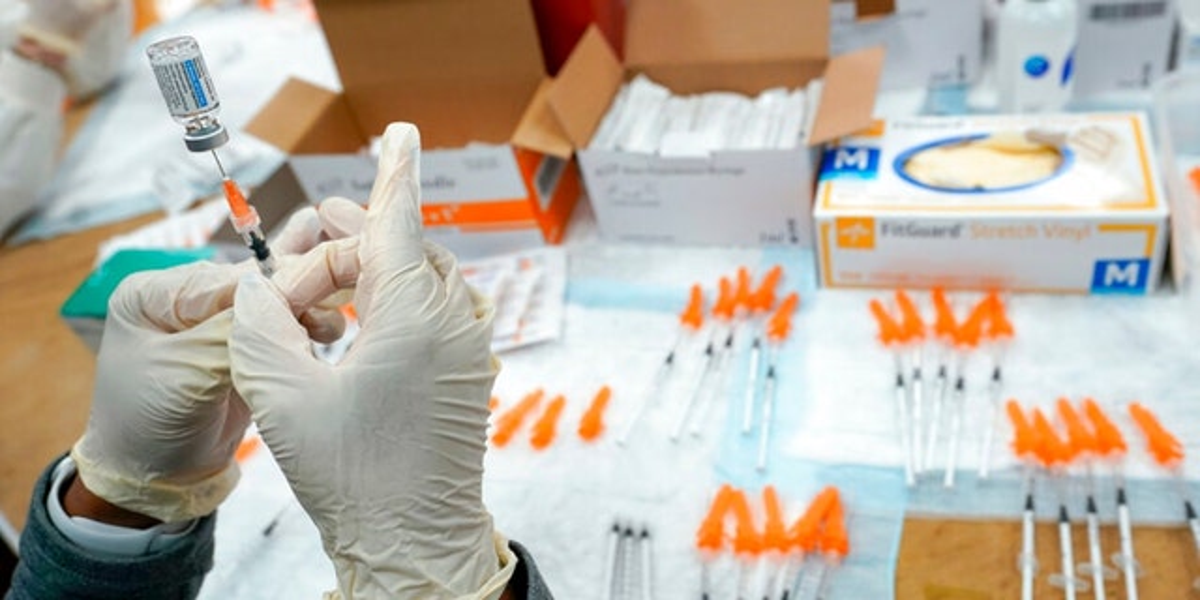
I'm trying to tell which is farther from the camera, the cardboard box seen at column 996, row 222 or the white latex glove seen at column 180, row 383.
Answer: The cardboard box
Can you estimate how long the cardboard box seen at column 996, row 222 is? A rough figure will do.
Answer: 20 cm
